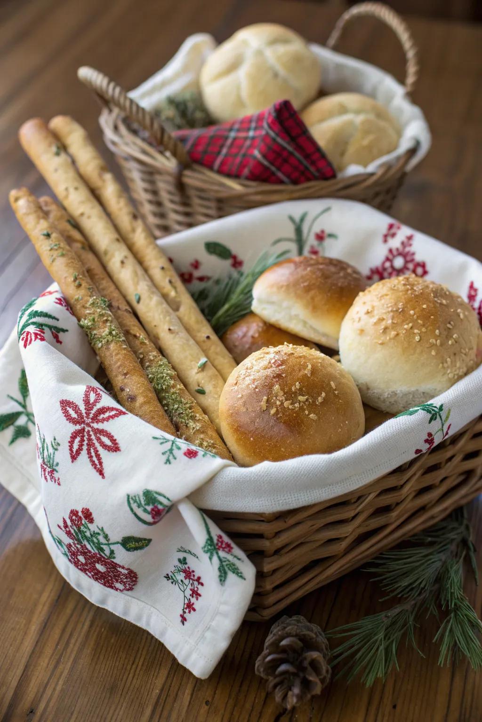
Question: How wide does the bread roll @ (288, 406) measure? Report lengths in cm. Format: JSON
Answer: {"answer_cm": 7.3}

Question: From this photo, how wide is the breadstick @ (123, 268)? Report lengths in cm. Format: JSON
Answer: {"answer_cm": 1.7}

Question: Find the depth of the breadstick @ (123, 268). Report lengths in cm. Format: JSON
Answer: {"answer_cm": 60.2}

